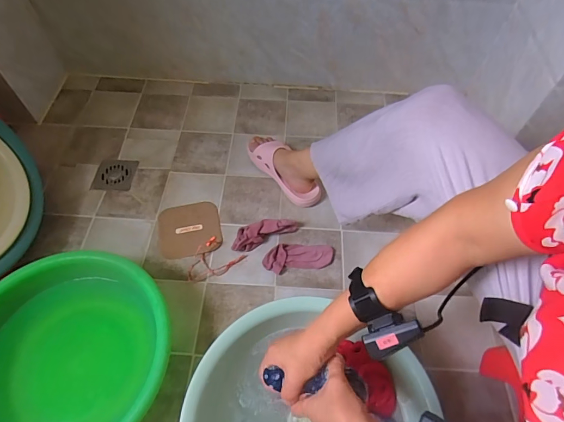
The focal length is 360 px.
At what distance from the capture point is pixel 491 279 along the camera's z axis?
0.447m

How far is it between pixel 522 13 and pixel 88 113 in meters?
1.153

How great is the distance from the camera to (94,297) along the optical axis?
28.20 inches

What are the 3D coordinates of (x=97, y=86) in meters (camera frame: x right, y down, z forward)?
(-0.586, -0.397, 1.137)

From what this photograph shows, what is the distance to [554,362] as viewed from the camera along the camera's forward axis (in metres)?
0.276

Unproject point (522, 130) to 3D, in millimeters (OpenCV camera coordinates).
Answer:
(554, -185, 824)

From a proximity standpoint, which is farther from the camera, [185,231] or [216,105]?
[216,105]

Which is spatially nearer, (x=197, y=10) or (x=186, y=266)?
(x=186, y=266)

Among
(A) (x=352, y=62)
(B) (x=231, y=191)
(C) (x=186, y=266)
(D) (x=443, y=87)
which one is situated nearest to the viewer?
(D) (x=443, y=87)

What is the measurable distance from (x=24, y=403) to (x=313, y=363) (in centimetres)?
52.5

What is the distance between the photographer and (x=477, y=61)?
3.264 ft

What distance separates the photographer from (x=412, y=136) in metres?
0.509

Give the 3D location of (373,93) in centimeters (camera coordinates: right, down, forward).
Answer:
(29.0, -37.3, 113.2)

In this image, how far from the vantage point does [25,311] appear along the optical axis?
2.181 feet

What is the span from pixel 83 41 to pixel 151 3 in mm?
256

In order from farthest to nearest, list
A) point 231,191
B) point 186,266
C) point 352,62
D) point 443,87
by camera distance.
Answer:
point 352,62, point 231,191, point 186,266, point 443,87

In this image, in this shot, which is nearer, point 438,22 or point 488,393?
point 488,393

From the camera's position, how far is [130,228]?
854mm

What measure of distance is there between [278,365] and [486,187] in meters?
0.329

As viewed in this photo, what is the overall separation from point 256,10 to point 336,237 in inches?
24.57

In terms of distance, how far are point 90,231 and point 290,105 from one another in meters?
0.659

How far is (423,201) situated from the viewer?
1.782ft

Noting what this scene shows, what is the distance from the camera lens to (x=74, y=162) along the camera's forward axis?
0.977 meters
